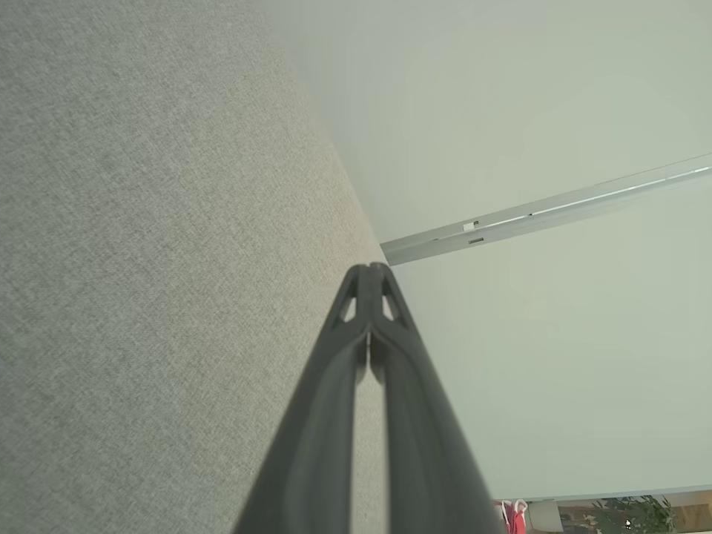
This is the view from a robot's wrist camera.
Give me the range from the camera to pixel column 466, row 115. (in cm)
70.9 centimetres
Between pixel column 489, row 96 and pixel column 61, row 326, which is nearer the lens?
Pixel column 61, row 326
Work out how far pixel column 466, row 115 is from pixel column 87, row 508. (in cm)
77.0 centimetres
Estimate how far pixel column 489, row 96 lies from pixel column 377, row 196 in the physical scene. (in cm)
31.1 centimetres
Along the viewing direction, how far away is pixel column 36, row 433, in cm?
13.4 centimetres
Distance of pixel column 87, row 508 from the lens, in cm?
14.6 centimetres
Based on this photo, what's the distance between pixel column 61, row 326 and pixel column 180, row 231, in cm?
7.6 centimetres
